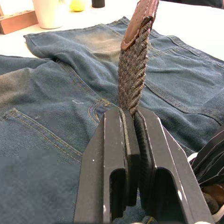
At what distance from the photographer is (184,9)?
0.664m

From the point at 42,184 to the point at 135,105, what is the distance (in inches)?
5.08

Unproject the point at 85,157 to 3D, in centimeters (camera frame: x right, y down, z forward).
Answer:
(-0.9, 1.5, 6.3)

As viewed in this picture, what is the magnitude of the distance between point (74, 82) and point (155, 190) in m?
0.243

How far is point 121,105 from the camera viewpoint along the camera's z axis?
0.315 ft

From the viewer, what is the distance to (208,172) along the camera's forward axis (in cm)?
12.6

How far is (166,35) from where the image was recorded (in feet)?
1.434

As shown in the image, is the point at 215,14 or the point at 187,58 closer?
the point at 187,58

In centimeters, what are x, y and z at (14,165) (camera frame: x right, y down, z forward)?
(-9.4, 5.1, 18.0)

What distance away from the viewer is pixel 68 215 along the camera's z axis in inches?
5.79

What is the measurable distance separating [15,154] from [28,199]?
5.2cm

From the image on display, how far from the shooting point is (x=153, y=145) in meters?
0.063

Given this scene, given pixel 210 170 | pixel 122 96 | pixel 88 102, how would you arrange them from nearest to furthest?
pixel 122 96
pixel 210 170
pixel 88 102

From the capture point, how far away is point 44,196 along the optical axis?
6.23 inches

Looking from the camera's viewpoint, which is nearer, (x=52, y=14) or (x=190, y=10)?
(x=52, y=14)

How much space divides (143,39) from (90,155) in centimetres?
6.2

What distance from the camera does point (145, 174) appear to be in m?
0.062

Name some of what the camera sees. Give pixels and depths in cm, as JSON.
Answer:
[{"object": "braided belt", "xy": [133, 70], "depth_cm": 9.3}]
